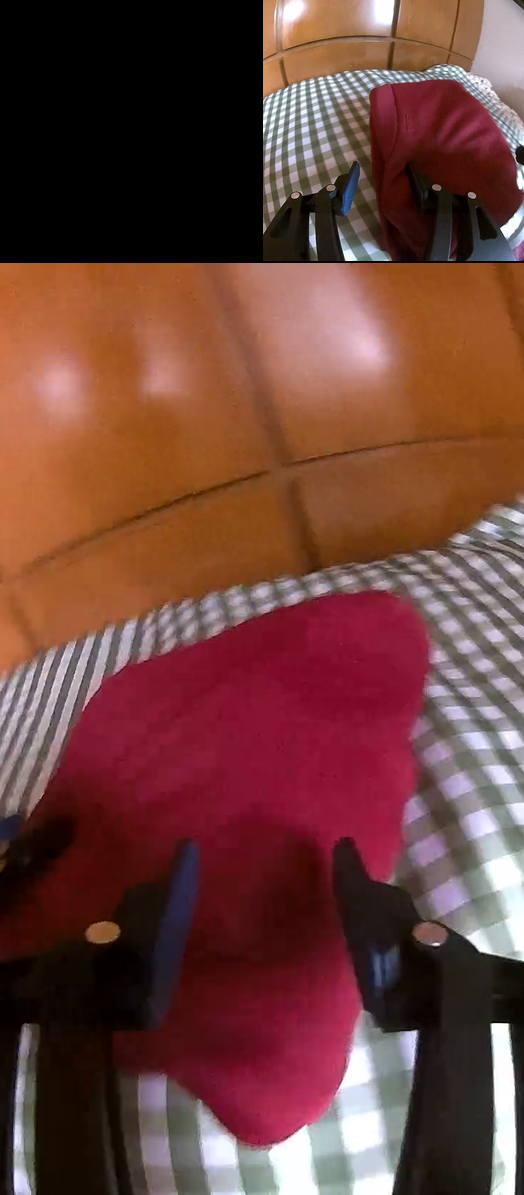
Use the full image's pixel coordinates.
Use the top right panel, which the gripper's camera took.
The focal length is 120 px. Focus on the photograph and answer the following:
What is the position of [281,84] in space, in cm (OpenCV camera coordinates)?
(-36.2, -16.1, 26.0)

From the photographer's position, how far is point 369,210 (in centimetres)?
11.9

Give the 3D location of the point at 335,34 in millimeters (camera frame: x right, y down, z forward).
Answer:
(-167, -299, 266)

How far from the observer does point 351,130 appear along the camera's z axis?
0.20 m

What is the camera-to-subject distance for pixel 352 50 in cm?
33.8

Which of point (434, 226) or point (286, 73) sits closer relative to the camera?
point (434, 226)

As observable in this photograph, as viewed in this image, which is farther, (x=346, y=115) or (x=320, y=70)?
(x=320, y=70)

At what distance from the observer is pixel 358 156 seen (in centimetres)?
16.8

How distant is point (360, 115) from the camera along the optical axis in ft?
0.75

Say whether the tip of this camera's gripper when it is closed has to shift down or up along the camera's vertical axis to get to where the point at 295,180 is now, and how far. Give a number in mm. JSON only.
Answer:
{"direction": "down", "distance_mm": 27}

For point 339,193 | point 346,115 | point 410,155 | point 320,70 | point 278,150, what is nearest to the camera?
point 339,193

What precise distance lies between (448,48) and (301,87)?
0.71 m

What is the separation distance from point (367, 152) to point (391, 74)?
29.6 centimetres

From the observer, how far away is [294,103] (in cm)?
23.0

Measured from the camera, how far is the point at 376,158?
127 mm

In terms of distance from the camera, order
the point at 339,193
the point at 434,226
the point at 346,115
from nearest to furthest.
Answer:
the point at 434,226
the point at 339,193
the point at 346,115

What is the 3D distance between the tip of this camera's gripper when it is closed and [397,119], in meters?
0.06

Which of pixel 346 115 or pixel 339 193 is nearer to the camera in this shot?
pixel 339 193

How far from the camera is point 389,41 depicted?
377 millimetres

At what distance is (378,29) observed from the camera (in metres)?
0.32

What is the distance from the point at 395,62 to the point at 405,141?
44.1 cm

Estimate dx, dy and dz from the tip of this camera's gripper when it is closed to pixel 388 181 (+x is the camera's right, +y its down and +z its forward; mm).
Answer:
(8, 4, -28)

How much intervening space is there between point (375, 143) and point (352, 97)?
0.18 metres

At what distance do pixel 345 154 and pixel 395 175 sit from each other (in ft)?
0.30

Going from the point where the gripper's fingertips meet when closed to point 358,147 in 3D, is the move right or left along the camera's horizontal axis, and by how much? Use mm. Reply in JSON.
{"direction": "left", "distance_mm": 40}

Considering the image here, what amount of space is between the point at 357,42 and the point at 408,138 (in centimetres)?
38.4

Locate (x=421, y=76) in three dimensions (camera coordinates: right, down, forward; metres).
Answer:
(0.106, -0.198, 0.422)
